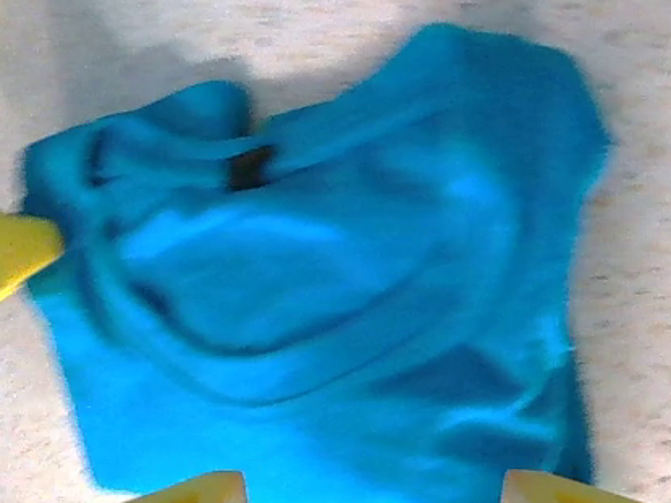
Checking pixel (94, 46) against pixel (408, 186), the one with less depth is pixel (408, 186).
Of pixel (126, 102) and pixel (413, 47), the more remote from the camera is pixel (126, 102).
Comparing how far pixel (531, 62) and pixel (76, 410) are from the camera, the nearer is pixel (531, 62).
